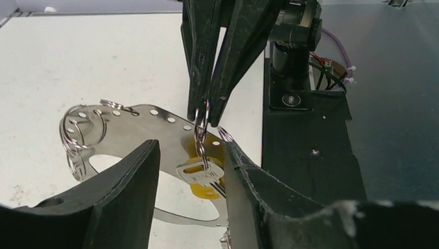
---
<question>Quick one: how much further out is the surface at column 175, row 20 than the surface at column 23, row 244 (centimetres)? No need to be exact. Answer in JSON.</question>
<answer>{"estimate_cm": 68}</answer>
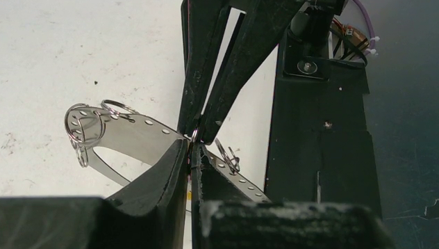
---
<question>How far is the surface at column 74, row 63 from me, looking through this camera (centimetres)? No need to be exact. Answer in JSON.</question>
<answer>{"estimate_cm": 49}</answer>
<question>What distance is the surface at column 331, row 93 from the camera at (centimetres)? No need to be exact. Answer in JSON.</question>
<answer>{"estimate_cm": 45}</answer>
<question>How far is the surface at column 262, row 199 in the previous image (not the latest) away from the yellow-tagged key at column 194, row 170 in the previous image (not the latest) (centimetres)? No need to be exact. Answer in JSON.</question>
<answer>{"estimate_cm": 9}</answer>
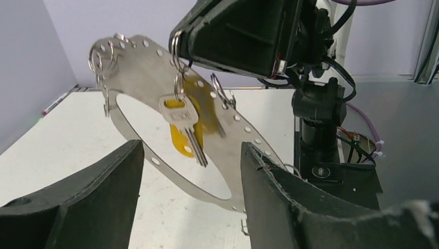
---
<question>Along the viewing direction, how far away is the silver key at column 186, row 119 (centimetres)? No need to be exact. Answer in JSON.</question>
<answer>{"estimate_cm": 18}</answer>
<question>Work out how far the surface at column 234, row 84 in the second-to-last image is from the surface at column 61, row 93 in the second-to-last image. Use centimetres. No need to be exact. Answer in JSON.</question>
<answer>{"estimate_cm": 41}</answer>
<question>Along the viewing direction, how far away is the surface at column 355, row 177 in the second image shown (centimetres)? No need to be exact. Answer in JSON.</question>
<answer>{"estimate_cm": 38}</answer>
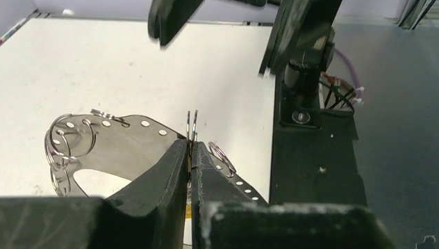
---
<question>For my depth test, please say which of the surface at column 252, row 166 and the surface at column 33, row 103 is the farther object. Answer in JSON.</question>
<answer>{"estimate": "surface at column 33, row 103"}</answer>
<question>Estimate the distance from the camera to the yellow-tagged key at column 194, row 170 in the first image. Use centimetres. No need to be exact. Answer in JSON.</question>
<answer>{"estimate_cm": 17}</answer>
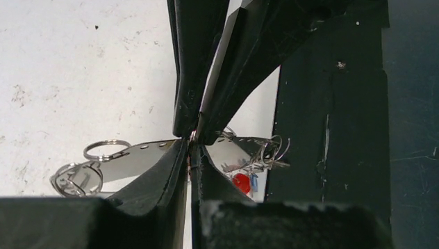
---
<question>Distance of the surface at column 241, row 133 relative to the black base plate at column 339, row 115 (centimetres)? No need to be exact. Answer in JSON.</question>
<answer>{"estimate_cm": 12}</answer>
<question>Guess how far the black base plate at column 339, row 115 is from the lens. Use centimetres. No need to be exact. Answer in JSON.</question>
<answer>{"estimate_cm": 37}</answer>
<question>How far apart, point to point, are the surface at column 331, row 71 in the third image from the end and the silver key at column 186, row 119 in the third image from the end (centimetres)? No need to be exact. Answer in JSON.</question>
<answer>{"estimate_cm": 38}</answer>
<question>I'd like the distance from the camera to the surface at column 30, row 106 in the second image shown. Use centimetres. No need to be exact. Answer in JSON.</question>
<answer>{"estimate_cm": 44}</answer>
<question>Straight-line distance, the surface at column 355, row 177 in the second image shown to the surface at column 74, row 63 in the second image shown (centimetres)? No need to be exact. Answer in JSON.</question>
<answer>{"estimate_cm": 46}</answer>
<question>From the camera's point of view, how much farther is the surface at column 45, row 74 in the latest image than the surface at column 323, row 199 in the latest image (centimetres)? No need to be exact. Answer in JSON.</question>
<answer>{"estimate_cm": 7}</answer>
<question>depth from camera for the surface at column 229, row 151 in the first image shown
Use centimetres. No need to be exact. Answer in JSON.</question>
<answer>{"estimate_cm": 13}</answer>
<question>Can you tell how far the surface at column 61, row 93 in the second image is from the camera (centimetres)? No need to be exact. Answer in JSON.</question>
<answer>{"estimate_cm": 45}</answer>
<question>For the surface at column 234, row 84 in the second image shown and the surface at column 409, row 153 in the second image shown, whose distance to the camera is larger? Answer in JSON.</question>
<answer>{"estimate": "surface at column 409, row 153 in the second image shown"}</answer>
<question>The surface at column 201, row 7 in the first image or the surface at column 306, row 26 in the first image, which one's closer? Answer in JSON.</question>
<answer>{"estimate": "surface at column 201, row 7 in the first image"}</answer>
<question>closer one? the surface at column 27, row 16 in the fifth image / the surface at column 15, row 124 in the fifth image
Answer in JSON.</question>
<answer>{"estimate": "surface at column 15, row 124 in the fifth image"}</answer>
